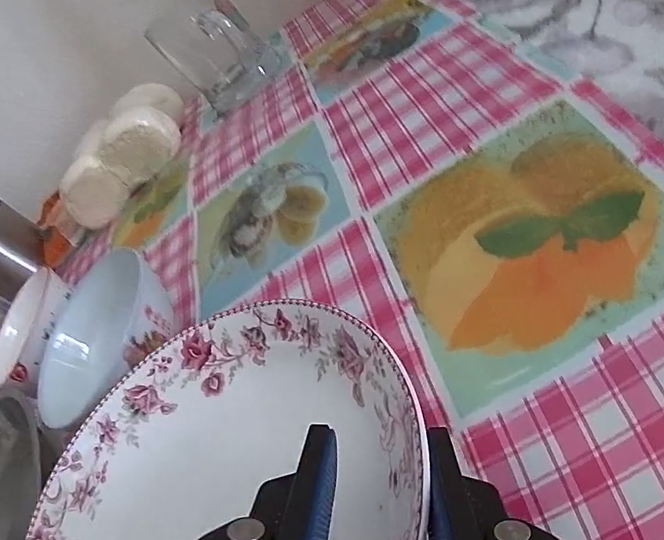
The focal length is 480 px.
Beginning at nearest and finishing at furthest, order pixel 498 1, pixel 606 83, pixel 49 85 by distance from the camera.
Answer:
pixel 606 83 < pixel 498 1 < pixel 49 85

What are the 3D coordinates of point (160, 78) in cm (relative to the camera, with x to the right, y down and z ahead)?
(-22.3, -24.9, 56.2)

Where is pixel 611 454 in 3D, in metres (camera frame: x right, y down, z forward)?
(0.085, 0.055, 0.122)

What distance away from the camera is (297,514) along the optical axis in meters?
0.08

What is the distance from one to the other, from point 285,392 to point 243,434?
0.03 metres

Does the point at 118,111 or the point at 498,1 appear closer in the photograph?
the point at 498,1

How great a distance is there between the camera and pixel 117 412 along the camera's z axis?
0.654ft

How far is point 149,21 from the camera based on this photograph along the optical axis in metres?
0.51

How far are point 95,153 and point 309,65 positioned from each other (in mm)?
232

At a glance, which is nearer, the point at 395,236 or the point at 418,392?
the point at 418,392

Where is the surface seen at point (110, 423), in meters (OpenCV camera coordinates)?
(-0.103, 0.068, 0.197)

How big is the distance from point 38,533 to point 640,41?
0.38 meters

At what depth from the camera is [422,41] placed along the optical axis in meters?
0.31

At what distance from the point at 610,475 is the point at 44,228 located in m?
0.60

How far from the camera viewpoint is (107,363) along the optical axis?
0.928ft

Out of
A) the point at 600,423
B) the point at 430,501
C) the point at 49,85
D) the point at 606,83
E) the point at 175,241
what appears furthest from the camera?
the point at 49,85

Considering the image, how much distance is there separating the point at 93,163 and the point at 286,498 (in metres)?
0.45

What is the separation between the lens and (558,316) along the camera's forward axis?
0.16 meters

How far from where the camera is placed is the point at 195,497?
0.555 ft

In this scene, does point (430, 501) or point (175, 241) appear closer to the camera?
point (430, 501)

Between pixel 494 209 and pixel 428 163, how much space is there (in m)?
0.05

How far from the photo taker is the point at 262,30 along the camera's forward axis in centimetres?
54.3

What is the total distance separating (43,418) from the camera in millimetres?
236
